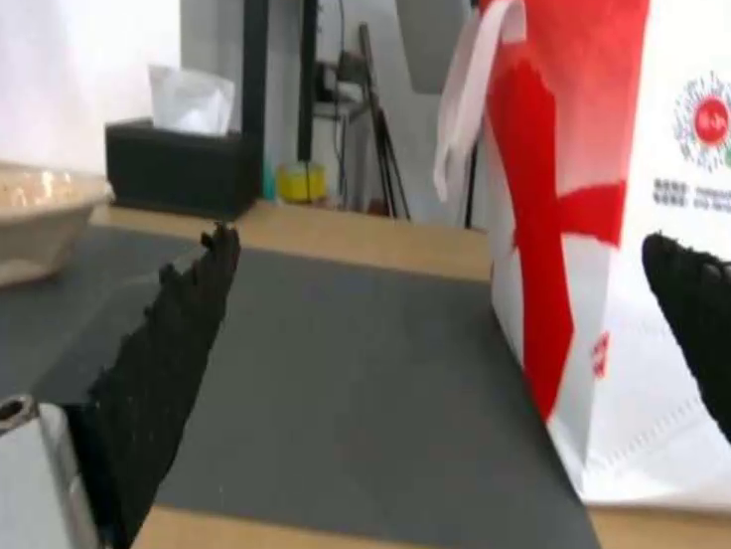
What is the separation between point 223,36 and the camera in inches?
40.41

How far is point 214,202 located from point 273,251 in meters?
0.152

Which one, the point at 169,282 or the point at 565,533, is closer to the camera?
the point at 169,282

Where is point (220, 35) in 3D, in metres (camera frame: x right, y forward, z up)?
(-0.301, 1.012, 0.375)

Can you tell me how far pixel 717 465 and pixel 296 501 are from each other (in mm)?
296

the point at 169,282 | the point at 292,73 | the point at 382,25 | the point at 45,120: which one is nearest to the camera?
the point at 169,282

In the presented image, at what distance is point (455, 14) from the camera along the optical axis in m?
1.708

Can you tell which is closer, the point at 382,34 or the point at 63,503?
the point at 63,503

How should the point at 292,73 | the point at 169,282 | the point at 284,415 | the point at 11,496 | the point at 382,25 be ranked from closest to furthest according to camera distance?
the point at 11,496
the point at 169,282
the point at 284,415
the point at 292,73
the point at 382,25

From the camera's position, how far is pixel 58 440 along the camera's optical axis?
74 mm

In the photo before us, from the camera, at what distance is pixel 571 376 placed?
33.8 centimetres

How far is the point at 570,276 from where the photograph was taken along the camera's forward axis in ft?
1.073

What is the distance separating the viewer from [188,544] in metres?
0.304

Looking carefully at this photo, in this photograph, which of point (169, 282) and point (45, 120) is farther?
point (45, 120)

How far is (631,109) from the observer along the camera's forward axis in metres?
0.281

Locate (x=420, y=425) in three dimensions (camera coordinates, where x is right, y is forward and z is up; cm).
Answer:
(4.7, 40.9, -9.5)

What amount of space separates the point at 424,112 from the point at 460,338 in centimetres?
260.8

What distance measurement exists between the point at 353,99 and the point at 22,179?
1904 mm

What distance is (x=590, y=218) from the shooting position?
0.309 m

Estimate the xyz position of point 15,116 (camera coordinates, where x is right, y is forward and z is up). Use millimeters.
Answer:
(-655, 933, 222)

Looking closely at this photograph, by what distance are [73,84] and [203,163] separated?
352 millimetres

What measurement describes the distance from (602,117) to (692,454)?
19.1cm

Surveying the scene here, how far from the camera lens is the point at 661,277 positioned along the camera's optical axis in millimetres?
115
